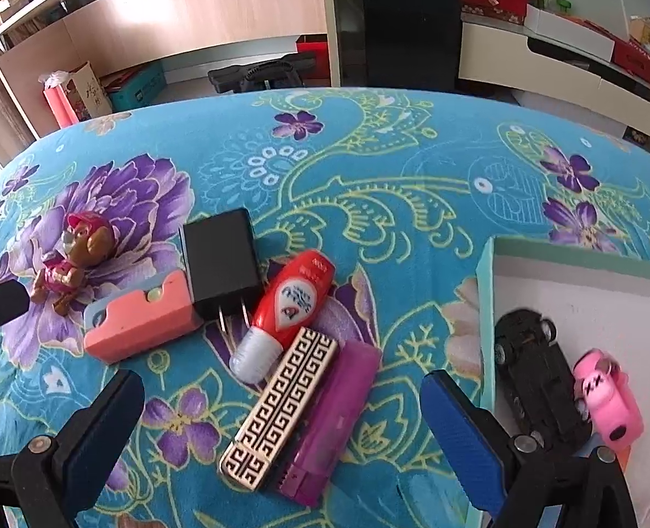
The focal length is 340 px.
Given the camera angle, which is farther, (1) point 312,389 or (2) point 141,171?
(2) point 141,171

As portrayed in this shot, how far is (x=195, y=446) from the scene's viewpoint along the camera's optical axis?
5.26 inches

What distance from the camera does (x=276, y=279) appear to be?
6.66 inches

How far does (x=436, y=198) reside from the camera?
21.7 cm

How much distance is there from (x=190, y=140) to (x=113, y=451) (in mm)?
273

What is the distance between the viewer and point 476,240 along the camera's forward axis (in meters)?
0.20

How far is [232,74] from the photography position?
104.4 cm

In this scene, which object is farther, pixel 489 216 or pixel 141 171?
pixel 141 171

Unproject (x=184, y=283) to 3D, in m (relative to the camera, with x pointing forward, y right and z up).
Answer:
(0.166, -0.074, -0.010)

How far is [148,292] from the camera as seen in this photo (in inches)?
6.54

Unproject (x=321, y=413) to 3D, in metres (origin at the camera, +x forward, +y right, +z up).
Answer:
(0.138, 0.000, -0.066)

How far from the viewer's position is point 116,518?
104 millimetres

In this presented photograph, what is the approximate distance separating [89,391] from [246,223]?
134 millimetres

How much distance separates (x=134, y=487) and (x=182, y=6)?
1476mm

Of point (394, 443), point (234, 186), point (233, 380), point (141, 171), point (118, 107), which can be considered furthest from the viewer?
point (118, 107)

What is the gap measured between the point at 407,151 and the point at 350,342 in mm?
158

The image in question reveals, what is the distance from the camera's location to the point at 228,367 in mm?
160

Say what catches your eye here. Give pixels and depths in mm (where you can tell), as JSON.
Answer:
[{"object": "see-through purple lighter", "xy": [331, 427]}, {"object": "black charger", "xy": [221, 263], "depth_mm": 167}, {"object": "red bottle", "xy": [289, 307], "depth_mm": 161}]
